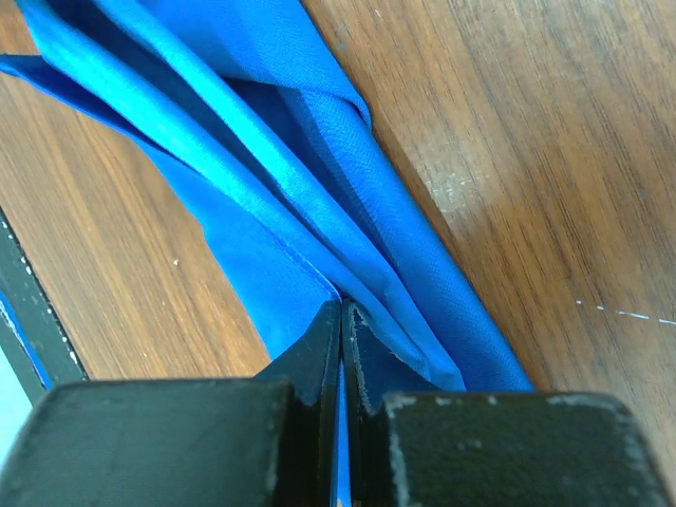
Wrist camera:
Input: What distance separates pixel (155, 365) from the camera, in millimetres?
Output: 243
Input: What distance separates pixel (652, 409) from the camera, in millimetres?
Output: 114
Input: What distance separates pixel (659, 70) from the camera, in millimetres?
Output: 91
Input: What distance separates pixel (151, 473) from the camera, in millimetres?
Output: 30
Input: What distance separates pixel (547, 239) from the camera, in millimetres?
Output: 114
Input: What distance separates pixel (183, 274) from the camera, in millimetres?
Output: 201
